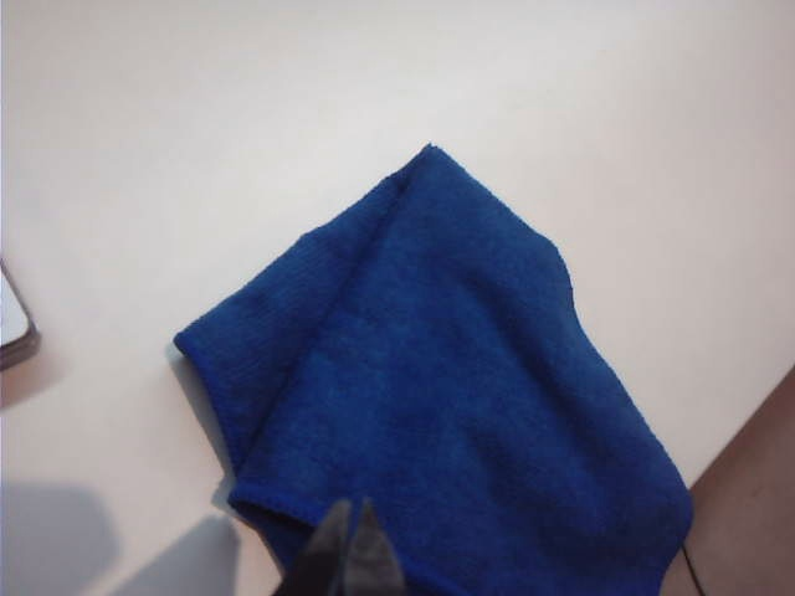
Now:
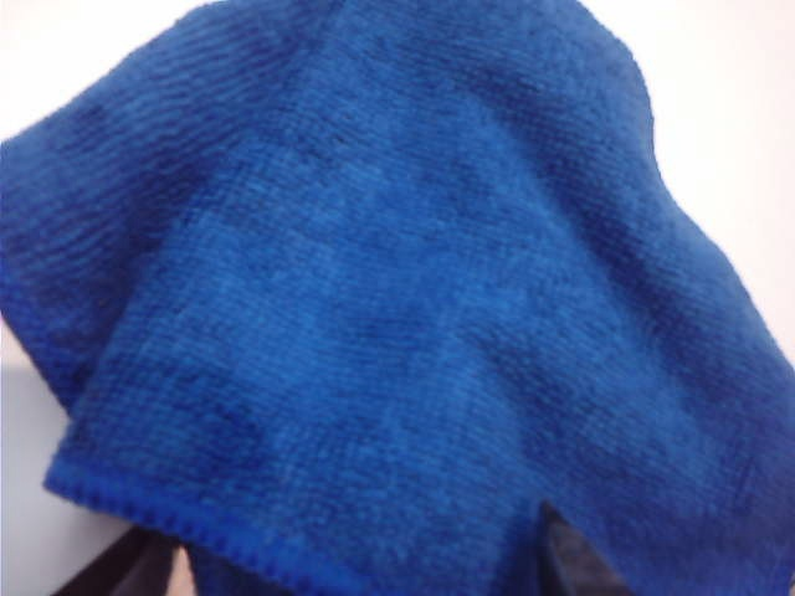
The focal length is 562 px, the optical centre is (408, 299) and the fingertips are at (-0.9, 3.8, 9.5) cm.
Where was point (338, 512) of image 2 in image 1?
[391, 520]
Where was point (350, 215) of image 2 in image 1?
[392, 354]
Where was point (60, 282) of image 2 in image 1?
[241, 387]
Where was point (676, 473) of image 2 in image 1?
[580, 507]
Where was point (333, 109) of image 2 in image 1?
[384, 294]
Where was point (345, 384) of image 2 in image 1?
[391, 451]
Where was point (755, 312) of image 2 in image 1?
[630, 410]
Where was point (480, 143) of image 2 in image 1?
[465, 313]
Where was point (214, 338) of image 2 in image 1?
[326, 423]
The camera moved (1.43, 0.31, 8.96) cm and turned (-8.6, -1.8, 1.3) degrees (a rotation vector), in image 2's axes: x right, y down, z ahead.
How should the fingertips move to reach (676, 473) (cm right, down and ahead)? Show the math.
Match in image 1: (580, 507)
Lens distortion: small
With the camera's turn undone = (580, 507) rotated by (8.6, 1.8, -1.3) degrees = (595, 413)
Disparity in x = 595 − 676 = -81 px
Pixels from centre = 595 − 408 = 187 px
Depth = (focal length × move right − pixels from centre × move ahead) ÷ disparity = (562 × 1.43 − 187 × 8.96) ÷ (-81) = (803.66 − 1675.52) ÷ (-81) = -871.86 ÷ (-81) = 10.8 cm
Right of the camera = (x − centre x) × depth ÷ focal length = (676 − 408) × 10.8 ÷ 562 = 5.2 cm
Down from the camera = (y − centre y) × depth ÷ focal length = (473 − 299) × 10.8 ÷ 562 = 3.3 cm
Offset = (right, down, depth) − fingertips = (5.2, 3.3, 10.8) − (-0.9, 3.8, 9.5) = (6.1, -0.5, 1.3) cm
Between the fingers? no
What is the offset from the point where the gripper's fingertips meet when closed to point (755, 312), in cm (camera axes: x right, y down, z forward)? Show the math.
Match in image 1: (630, 410)
Lens distortion: small
With the camera's turn undone = (630, 410) rotated by (8.6, 1.8, -1.3) degrees = (648, 320)
Disparity in x = 648 − 755 = -107 px
Pixels from centre = 648 − 408 = 240 px
Depth = (focal length × move right − pixels from centre × move ahead) ÷ disparity = (562 × 1.43 − 240 × 8.96) ÷ (-107) = (803.66 − 2150.4) ÷ (-107) = -1346.74 ÷ (-107) = 12.6 cm
Right of the camera = (x − centre x) × depth ÷ focal length = (755 − 408) × 12.6 ÷ 562 = 7.8 cm
Down from the camera = (y − centre y) × depth ÷ focal length = (312 − 299) × 12.6 ÷ 562 = 0.3 cm
Offset = (right, down, depth) − fingertips = (7.8, 0.3, 12.6) − (-0.9, 3.8, 9.5) = (8.7, -3.5, 3.1) cm
Between the fingers? no
